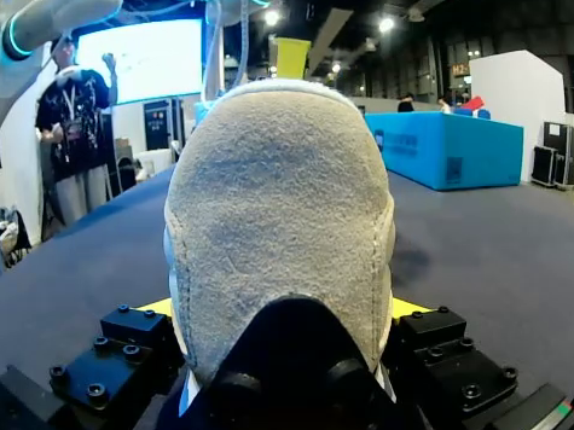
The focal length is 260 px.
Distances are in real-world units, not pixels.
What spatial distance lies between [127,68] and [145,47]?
0.209 meters

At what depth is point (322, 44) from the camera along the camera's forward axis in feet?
17.209

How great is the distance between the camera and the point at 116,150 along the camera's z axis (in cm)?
280.3

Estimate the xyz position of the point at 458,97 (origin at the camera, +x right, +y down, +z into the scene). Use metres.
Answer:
(3.905, -2.609, 4.336)

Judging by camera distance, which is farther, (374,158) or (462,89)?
(462,89)

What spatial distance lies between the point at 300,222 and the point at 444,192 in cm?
41.9

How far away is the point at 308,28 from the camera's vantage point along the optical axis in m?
4.720

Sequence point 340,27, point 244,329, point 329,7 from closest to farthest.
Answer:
1. point 244,329
2. point 329,7
3. point 340,27

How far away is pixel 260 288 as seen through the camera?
0.064 m

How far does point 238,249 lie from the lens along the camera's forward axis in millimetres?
68

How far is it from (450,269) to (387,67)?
23.743ft

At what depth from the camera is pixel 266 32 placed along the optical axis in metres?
4.709

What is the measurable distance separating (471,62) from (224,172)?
6504 mm

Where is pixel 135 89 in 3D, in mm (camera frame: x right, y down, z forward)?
(-1141, -929, 1499)

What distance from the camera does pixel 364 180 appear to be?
74 mm

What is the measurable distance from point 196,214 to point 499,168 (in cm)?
58.7

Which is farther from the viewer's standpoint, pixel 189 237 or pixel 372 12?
pixel 372 12

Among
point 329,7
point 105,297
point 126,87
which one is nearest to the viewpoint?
point 105,297

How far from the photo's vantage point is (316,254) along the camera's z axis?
0.067m

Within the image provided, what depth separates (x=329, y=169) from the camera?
7.2cm

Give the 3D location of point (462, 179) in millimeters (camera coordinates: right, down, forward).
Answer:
(330, -63, 393)

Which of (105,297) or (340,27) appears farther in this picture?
(340,27)

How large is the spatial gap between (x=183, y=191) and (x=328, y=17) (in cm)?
628.9
